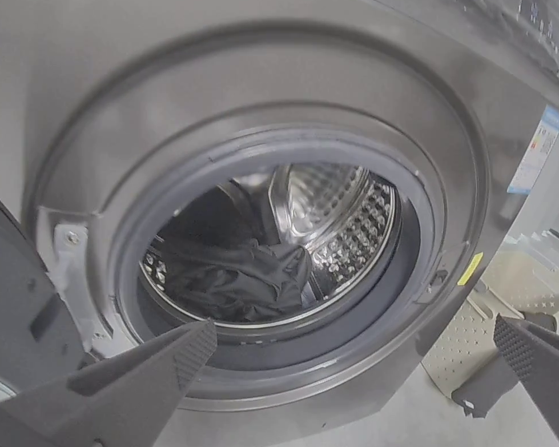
**Let me know how far beyond the spot at pixel 156,61 the spot at pixel 425,418 sits along the viewing direction. Give it in meters. A rough figure will do.**
Just about 0.47 meters.

**What is the distance between the camera and the spot at pixel 97,44 (meters)? A rough figure will do.**
About 0.13 meters.

**How much distance lies between the spot at pixel 97,44 and the spot at pixel 490,394, point to point (meters)? A rough figure will do.**
~0.81 meters

**Figure out the depth difference between the spot at pixel 551,194 and the closer spot at pixel 310,72
Give it in meters. A rough figure will do.**
About 1.18 meters further away.

**How much distance separates the camera from the spot at pixel 276,413 (meters)? A rough figure will do.**
0.44 meters.

**Report the depth value at the spot at pixel 490,394. Give it in meters. A rough figure will do.**
0.50 meters.

**Say how far the spot at pixel 425,418 is from the spot at pixel 310,72. Give it in meters. A rough figure will do.**
0.81 meters

